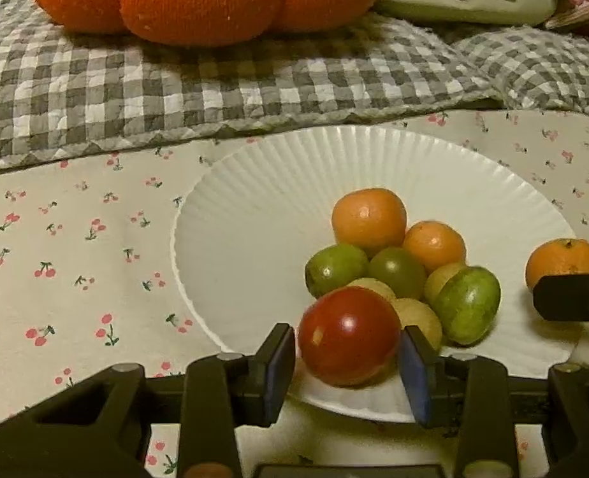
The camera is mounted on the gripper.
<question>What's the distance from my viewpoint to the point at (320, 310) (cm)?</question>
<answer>It's 15.2 centimetres away.</answer>
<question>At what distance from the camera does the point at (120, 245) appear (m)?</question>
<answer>Somewhere near 0.266 metres.</answer>
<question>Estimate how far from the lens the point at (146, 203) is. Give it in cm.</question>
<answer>Somewhere near 29.9 centimetres.</answer>
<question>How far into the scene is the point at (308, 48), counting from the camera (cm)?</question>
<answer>About 40.1 centimetres.</answer>
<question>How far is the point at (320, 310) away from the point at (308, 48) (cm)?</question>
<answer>About 31.5 centimetres, straight-line.</answer>
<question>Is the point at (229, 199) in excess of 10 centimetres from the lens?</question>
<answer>Yes.</answer>
